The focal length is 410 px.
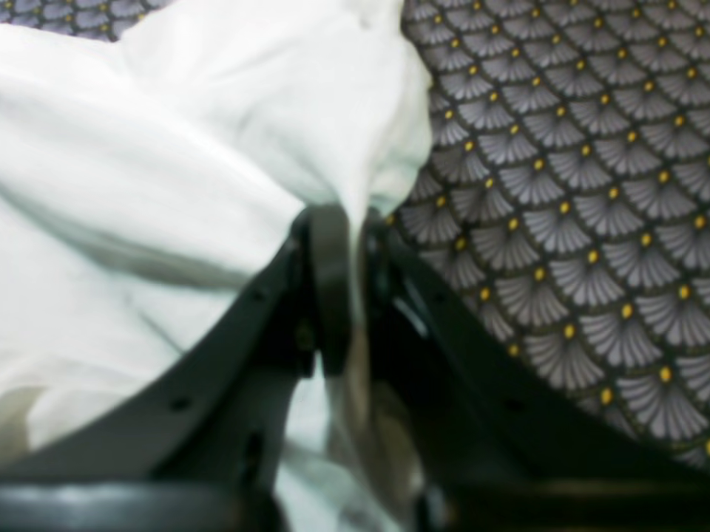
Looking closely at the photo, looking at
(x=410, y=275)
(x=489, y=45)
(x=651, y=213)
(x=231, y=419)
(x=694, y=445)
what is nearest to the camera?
(x=231, y=419)

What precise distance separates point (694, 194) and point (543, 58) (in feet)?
0.37

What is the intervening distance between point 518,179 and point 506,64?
0.278ft

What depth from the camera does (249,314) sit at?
7.9 centimetres

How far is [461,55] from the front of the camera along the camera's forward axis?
249 millimetres

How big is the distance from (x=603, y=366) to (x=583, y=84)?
0.528 feet

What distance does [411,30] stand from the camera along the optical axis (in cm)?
26.3

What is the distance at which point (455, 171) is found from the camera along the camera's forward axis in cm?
21.3

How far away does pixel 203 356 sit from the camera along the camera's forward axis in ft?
0.22

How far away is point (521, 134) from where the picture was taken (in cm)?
21.9

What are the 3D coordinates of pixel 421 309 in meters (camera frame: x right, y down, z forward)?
(0.013, 0.009, 0.080)

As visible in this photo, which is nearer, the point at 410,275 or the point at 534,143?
the point at 410,275

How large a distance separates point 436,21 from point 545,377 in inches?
9.00

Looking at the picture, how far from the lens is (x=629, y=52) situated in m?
0.24

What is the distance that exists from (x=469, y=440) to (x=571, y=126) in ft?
0.69

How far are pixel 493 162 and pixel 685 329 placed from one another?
0.370 feet

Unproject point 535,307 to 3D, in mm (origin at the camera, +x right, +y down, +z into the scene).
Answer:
(79, 18, 178)

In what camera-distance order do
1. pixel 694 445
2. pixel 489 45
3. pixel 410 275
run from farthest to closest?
pixel 489 45 → pixel 694 445 → pixel 410 275

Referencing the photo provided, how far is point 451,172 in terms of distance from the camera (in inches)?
8.38

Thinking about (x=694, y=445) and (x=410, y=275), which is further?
(x=694, y=445)

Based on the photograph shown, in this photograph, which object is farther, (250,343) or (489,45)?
(489,45)

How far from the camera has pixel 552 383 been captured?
0.540 feet

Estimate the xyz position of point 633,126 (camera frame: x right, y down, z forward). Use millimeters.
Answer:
(148, -74, 215)
